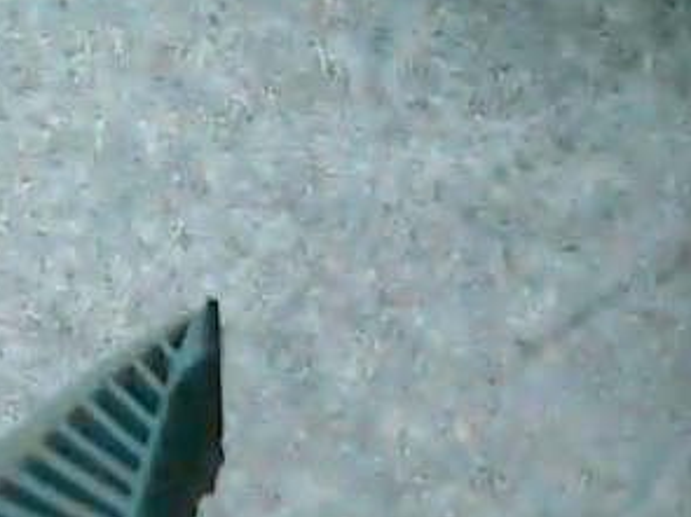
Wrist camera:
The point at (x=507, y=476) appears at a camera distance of 0.24 m.
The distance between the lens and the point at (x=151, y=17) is 0.19 m.
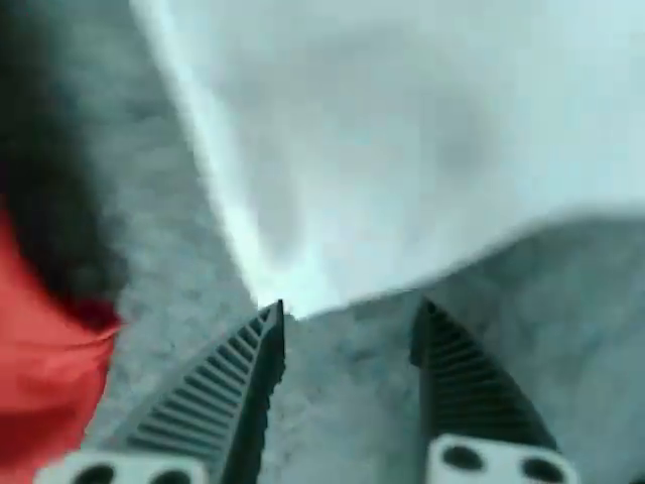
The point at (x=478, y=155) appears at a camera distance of 0.14 m.
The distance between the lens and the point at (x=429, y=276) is 0.16 m.
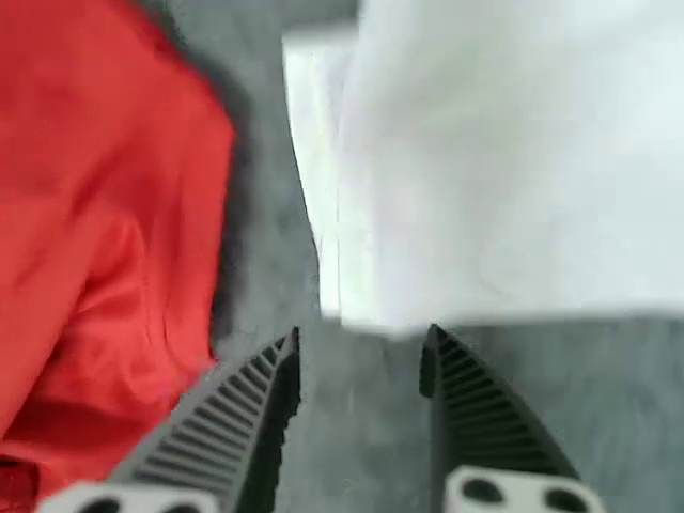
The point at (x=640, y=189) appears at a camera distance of 0.19 m.
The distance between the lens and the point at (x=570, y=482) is 0.07 m.
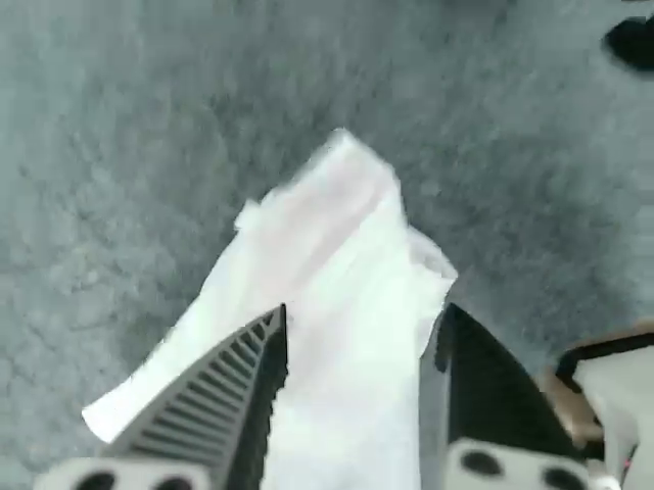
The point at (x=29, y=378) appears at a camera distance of 0.22 m.
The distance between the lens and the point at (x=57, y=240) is 0.20 m.
